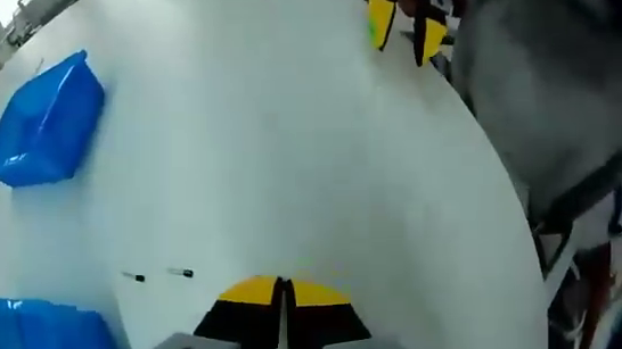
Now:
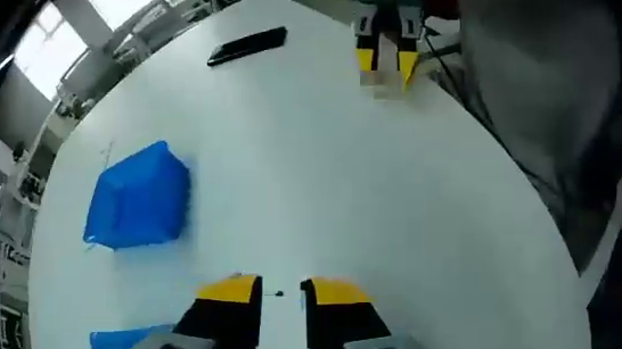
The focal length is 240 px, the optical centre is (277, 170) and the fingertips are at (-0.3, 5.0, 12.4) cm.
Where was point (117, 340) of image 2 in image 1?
[5, 310]
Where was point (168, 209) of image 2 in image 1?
[70, 140]
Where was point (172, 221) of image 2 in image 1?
[72, 154]
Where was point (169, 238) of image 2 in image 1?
[64, 176]
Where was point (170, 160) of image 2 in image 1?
[85, 77]
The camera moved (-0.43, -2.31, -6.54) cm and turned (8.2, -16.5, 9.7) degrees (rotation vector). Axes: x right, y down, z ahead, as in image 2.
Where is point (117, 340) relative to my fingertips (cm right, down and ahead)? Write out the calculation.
Match in image 1: (5, 310)
Lens distortion: too large to triangulate
Estimated depth ~ 17.0 cm
Right of the camera ~ -17.7 cm
Down from the camera ~ 18.9 cm
Offset = (right, down, depth) - fingertips = (-17.7, 18.9, 17.0) - (-0.3, 5.0, 12.4) = (-17.4, 13.9, 4.6) cm
Between the fingers? no
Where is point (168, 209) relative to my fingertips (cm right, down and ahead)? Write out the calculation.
Match in image 1: (70, 140)
Lens distortion: too large to triangulate
Estimated depth ~ 25.5 cm
Right of the camera ~ -12.6 cm
Down from the camera ~ 4.6 cm
Offset = (right, down, depth) - fingertips = (-12.6, 4.6, 25.5) - (-0.3, 5.0, 12.4) = (-12.3, -0.4, 13.1) cm
Between the fingers? no
